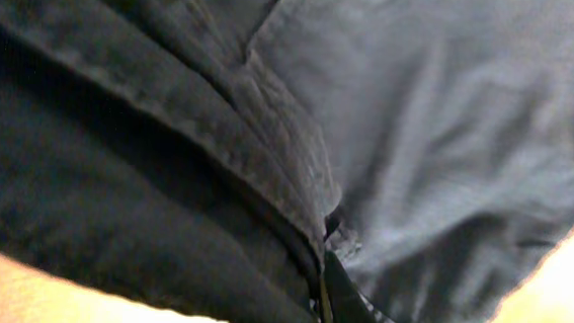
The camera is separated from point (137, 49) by 13.7 cm.
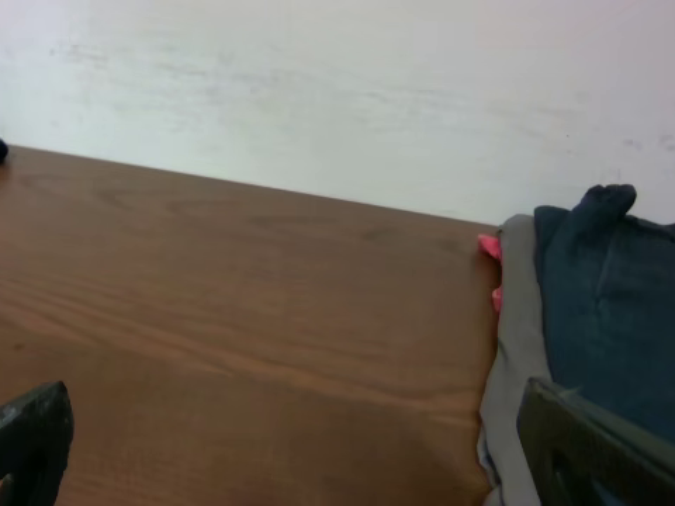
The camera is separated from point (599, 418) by 7.8 cm.
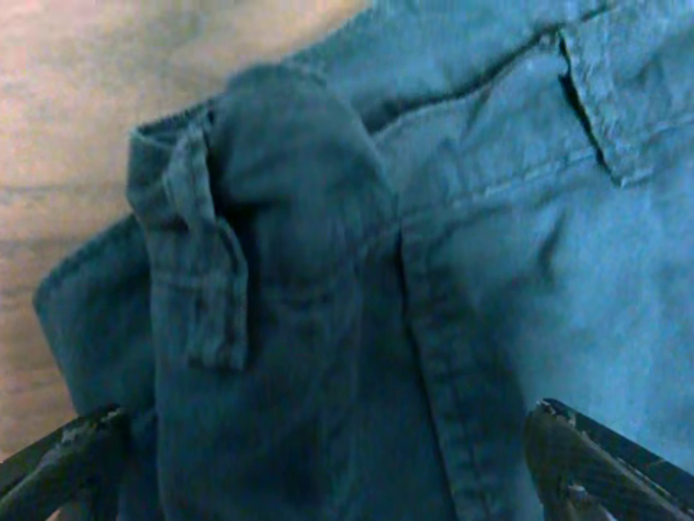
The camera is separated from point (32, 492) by 6.4 cm.
